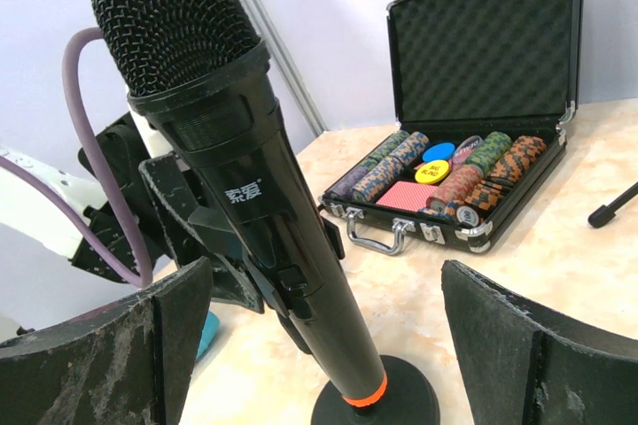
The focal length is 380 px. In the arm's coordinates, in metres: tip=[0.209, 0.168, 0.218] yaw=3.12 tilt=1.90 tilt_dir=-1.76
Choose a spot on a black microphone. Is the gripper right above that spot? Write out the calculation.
Black microphone: at (189, 52)
Spot straight below the gripper: below the picture
Gap right in the picture ≈ -0.008 m
Gap up in the picture ≈ 0.016 m
Picture right, in the arm's axes = (cos(yaw), sin(yaw)) = (cos(3.12), sin(3.12)) = (-1.000, 0.022)
Picture up, in the arm's axes = (-sin(yaw), cos(yaw)) = (-0.022, -1.000)
Move = gap right × picture right + gap up × picture up = -0.008 × (-1.000, 0.022) + 0.016 × (-0.022, -1.000) = (0.008, -0.016) m
New position = tip + move = (0.209, 0.168) + (0.008, -0.016) = (0.217, 0.152) m
Length of the move = √(0.008² + (-0.016)²) = 0.018 m
Lined up (within 0.02 m)? 0.018 < 0.02, so yes
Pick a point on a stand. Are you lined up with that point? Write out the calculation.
Stand: at (609, 210)
Spot straight below the gripper: below the picture
Gap right in the picture ≈ 0.206 m
Gap up in the picture ≈ 0.196 m
Picture right, in the arm's axes = (cos(yaw), sin(yaw)) = (cos(3.12), sin(3.12)) = (-1.000, 0.022)
Picture up, in the arm's axes = (-sin(yaw), cos(yaw)) = (-0.022, -1.000)
Move = gap right × picture right + gap up × picture up = 0.206 × (-1.000, 0.022) + 0.196 × (-0.022, -1.000) = (-0.210, -0.191) m
New position = tip + move = (0.209, 0.168) + (-0.210, -0.191) = (-0.001, -0.023) m
Length of the move = √((-0.210)² + (-0.191)²) = 0.284 m
Lined up (within 0.02 m)? 0.284 ≥ 0.02, so no
